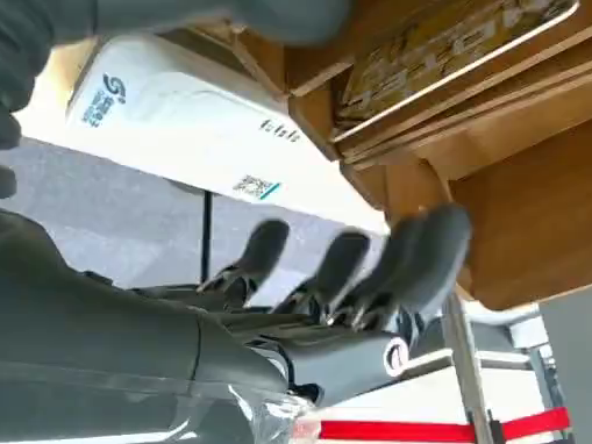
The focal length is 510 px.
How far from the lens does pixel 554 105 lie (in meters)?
0.173

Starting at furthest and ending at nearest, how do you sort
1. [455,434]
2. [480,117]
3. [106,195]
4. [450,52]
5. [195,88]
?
[106,195] > [455,434] > [195,88] > [480,117] > [450,52]

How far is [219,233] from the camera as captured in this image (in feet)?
6.378

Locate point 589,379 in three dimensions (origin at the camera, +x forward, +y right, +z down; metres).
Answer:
(0.914, 0.563, 0.305)

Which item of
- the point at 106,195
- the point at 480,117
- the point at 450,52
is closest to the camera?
the point at 450,52

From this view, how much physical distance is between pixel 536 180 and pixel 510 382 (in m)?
3.587

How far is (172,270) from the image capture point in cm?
219.1

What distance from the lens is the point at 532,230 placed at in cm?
18.1

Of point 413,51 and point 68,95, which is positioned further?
point 68,95

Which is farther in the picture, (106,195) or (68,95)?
(106,195)

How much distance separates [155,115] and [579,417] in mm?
986

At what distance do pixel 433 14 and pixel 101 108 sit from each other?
0.553 feet

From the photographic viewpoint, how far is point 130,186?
1.670 metres

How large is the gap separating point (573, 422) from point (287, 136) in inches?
36.88

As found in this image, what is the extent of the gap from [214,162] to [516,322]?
3.595 metres

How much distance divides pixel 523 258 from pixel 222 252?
1.954 metres

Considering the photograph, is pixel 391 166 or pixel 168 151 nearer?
pixel 391 166

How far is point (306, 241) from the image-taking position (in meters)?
2.077

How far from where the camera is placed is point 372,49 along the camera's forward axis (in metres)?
0.130

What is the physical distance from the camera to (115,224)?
1.854 meters

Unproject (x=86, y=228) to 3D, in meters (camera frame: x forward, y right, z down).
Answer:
(1.854, -0.724, 0.020)

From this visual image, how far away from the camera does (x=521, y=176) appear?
190 mm

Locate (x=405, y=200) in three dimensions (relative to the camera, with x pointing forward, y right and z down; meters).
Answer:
(0.183, 0.041, -0.008)
